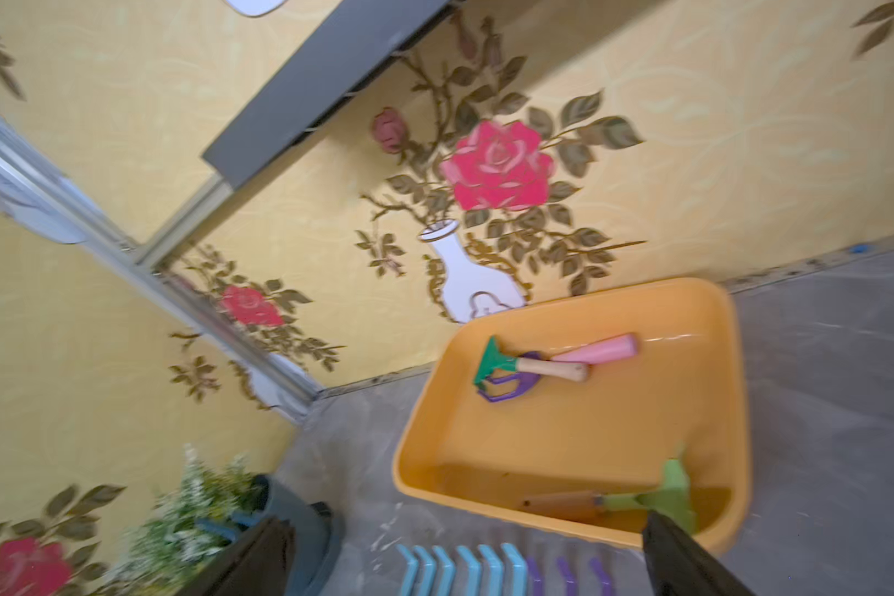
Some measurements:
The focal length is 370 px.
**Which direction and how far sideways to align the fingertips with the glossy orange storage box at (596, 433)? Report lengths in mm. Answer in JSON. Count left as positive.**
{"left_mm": -151}

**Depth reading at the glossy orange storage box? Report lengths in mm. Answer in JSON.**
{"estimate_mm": 403}

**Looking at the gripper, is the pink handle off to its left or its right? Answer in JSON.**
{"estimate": "right"}

